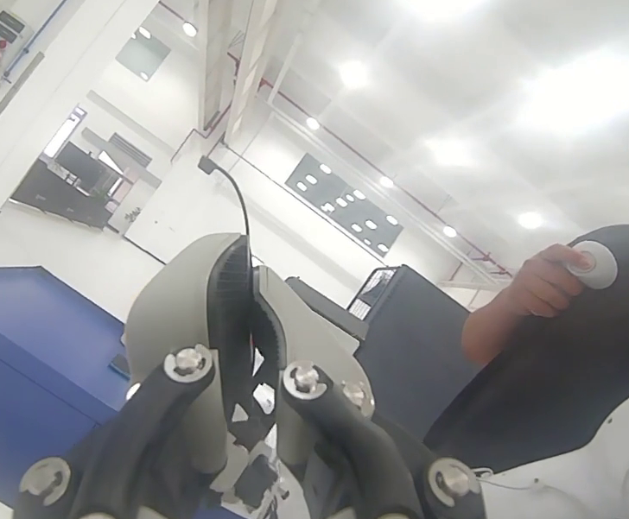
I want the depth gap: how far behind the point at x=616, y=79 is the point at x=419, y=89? 131 centimeters
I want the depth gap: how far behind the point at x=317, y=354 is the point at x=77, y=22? 367 centimeters
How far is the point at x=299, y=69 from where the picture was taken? 686 centimeters
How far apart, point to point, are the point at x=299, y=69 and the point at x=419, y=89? 201 centimeters
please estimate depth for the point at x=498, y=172 649 centimeters
